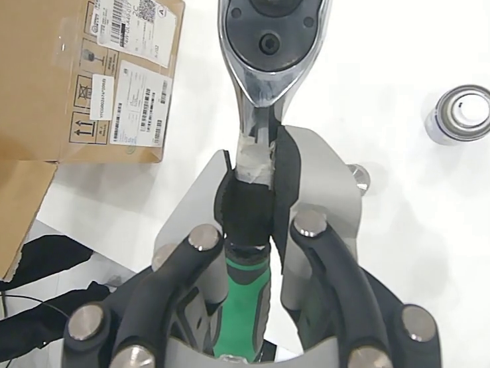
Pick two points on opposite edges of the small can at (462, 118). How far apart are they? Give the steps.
True size ≈ 4.3 cm
Opposite edges: (456, 87), (467, 142)
Apparent size = √((467 − 456)² + (142 − 87)²) = 56 px
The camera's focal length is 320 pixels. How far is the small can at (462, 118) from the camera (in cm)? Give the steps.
Distance = focal length × true size ÷ apparent size = 320 × 4.3 ÷ 56 = 24.6 cm
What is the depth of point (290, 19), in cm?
8.9
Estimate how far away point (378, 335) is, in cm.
6.2
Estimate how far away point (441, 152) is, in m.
0.333
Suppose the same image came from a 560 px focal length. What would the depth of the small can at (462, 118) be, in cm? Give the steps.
Distance = focal length × true size ÷ apparent size = 560 × 4.3 ÷ 56 = 43.0 cm
